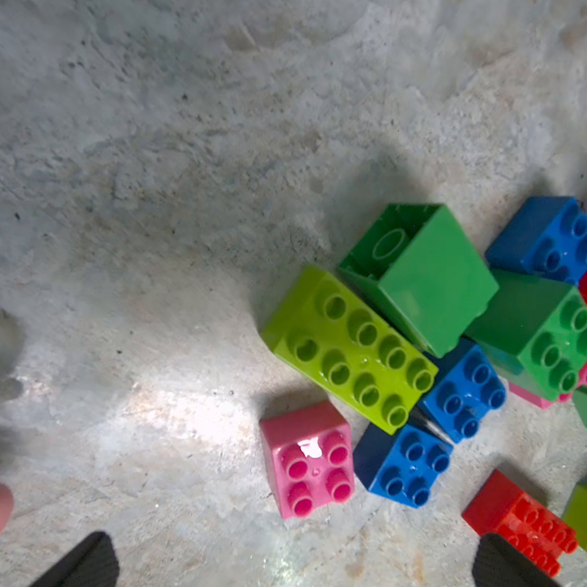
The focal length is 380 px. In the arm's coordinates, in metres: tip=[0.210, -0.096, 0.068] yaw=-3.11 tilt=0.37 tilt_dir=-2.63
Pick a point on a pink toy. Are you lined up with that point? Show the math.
Pink toy: pixel (307, 436)
Going straight down, the gripper lands at: (245, 420)
Offset right in the image: about 0.019 m
Offset up in the image: about 0.000 m
Image right, in the arm's axes = (cos(yaw), sin(yaw)) = (cos(-3.11), sin(-3.11)) = (-1.000, -0.032)
Image up, in the arm's axes = (-sin(yaw), cos(yaw)) = (0.032, -1.000)
Move = offset right * image right + offset up * image up = 0.019 * (-1.000, -0.032) + 0.000 * (0.032, -1.000) = (-0.019, -0.001) m
New position = tip + move = (0.210, -0.096) + (-0.019, -0.001) = (0.191, -0.097) m
Distance to move = sqrt((-0.019)^2 + (-0.001)^2) = 0.019 m
Lined up (within 0.02 m)? 0.019 < 0.02, so yes
